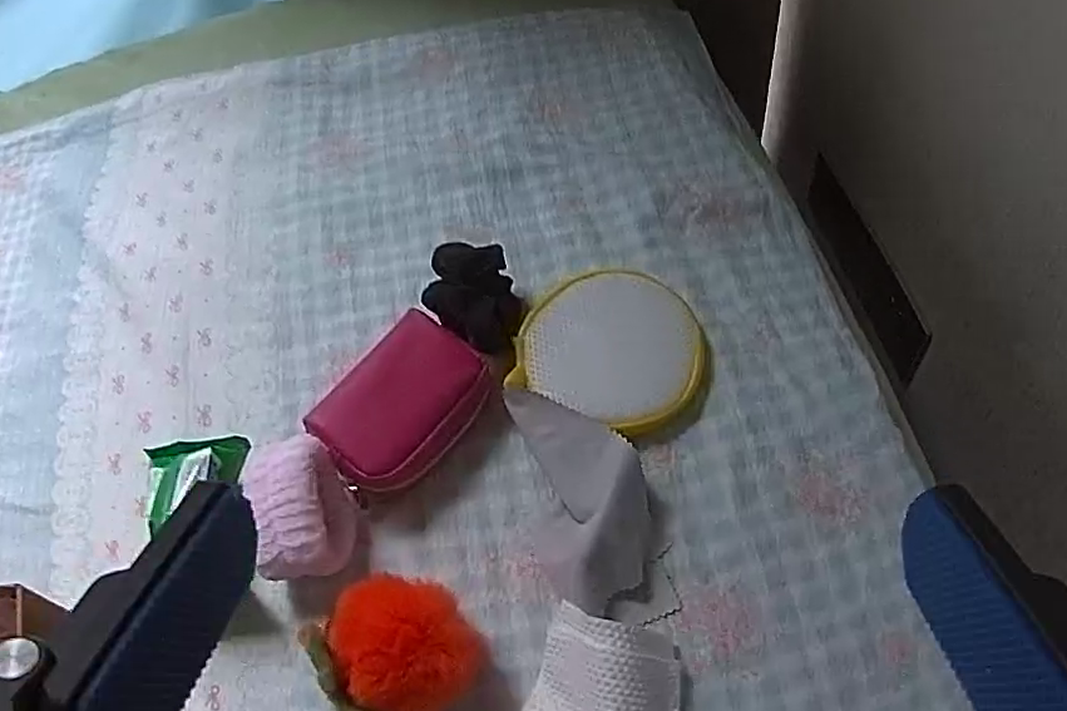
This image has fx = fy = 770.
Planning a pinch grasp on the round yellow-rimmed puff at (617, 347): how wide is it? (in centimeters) 11.4
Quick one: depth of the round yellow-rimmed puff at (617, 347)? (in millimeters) 444
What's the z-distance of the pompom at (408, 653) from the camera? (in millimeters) 309
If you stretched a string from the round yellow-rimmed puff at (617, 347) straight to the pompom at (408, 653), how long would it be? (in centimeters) 21.0
